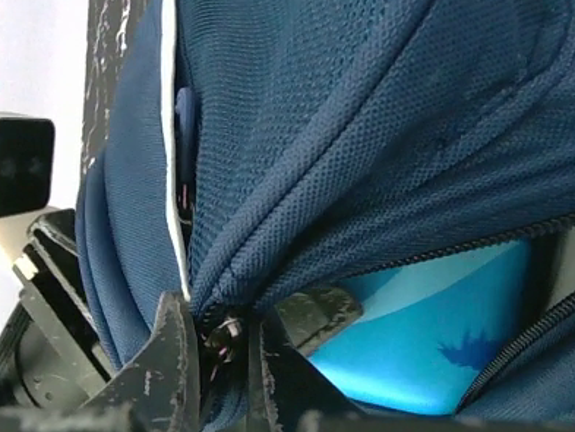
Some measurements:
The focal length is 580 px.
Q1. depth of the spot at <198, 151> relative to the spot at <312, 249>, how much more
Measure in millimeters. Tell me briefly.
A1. Estimated 29 mm.

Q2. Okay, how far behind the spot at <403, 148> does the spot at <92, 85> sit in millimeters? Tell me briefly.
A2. My estimate is 621 mm.

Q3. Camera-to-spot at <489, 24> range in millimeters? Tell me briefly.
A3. It's 127 mm away.

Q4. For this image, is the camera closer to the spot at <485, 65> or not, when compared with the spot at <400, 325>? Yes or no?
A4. yes

